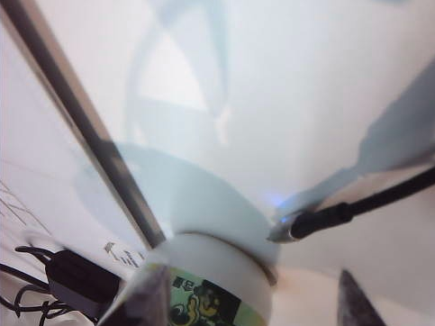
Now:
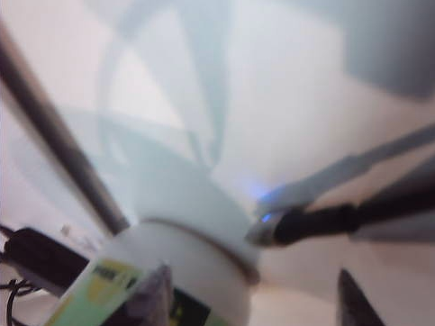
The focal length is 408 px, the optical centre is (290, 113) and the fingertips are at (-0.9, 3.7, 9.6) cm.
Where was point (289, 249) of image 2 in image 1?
[303, 241]
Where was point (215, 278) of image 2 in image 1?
[242, 276]
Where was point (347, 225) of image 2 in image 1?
[343, 217]
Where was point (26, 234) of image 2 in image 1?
[64, 255]
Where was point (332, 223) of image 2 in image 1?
[333, 217]
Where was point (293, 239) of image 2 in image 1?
[305, 233]
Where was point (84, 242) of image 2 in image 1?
[124, 258]
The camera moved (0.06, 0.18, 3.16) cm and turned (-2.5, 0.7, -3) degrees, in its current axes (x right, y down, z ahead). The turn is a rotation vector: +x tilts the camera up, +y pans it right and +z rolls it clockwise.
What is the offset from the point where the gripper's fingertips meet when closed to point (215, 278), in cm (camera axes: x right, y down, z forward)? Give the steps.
Match in image 1: (242, 276)
Lens distortion: small
Without the rotation = (242, 276) rotated by (2.5, -0.7, 3) degrees = (230, 253)
Parallax in y = 253 - 278 = -25 px
Pixels from centre = 253 - 113 = 140 px
Depth = (focal length * move down - pixels from centre * move ahead) / parallax = (408 * 0.18 - 140 * 3.16) / (-25) = (73.44 - 442.4) / (-25) = -368.96 / (-25) = 14.8 cm
Right of the camera = (x - centre x) * depth / focal length = (215 - 290) * 14.8 / 408 = -2.7 cm
Down from the camera = (y - centre y) * depth / focal length = (278 - 113) * 14.8 / 408 = 6.0 cm
From the fingertips = (right, down, depth) - fingertips = (-2.7, 6.0, 14.8) - (-0.9, 3.7, 9.6) = (-1.8, 2.3, 5.2) cm
Would the fingertips close on that exact spot? no
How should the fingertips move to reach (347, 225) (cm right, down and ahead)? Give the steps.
Match in image 1: (343, 217)
Lens distortion: small
Without the rotation = (343, 217) rotated by (2.5, -0.7, 3) degrees = (332, 201)
Parallax in y = 201 - 225 = -24 px
Pixels from centre = 201 - 113 = 88 px
Depth = (focal length * move down - pixels from centre * move ahead) / parallax = (408 * 0.18 - 88 * 3.16) / (-24) = (73.44 - 278.08) / (-24) = -204.64 / (-24) = 8.5 cm
Right of the camera = (x - centre x) * depth / focal length = (347 - 290) * 8.5 / 408 = 1.2 cm
Down from the camera = (y - centre y) * depth / focal length = (225 - 113) * 8.5 / 408 = 2.3 cm
From the fingertips = (right, down, depth) - fingertips = (1.2, 2.3, 8.5) - (-0.9, 3.7, 9.6) = (2.1, -1.4, -1.1) cm
Would the fingertips close on that exact spot? maybe
